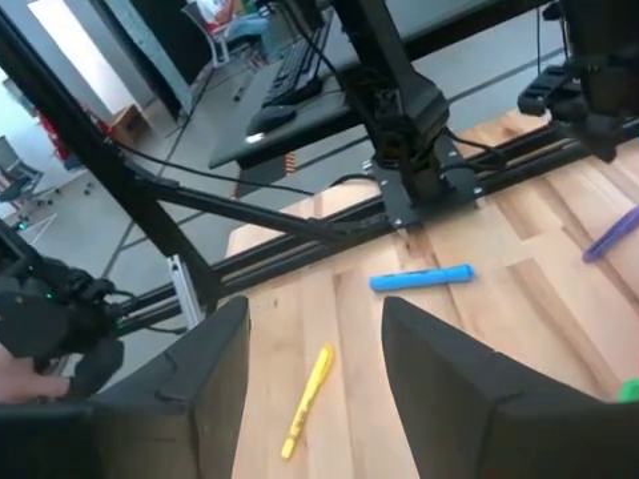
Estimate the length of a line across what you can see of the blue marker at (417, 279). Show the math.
True size ≈ 11.9 cm
Endpoints: (371, 286), (472, 272)
Size in pixels = √((472 − 371)² + (286 − 272)²) = 102 px
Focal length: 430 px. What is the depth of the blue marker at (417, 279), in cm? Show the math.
Depth = focal length × true size ÷ size in pixels = 430 × 11.9 ÷ 102 = 50.2 cm
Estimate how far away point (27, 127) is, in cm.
514.5
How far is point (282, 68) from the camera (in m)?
1.183
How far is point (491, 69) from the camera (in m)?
2.607
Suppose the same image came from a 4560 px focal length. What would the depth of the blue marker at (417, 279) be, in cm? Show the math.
Depth = focal length × true size ÷ size in pixels = 4560 × 11.9 ÷ 102 = 532.0 cm
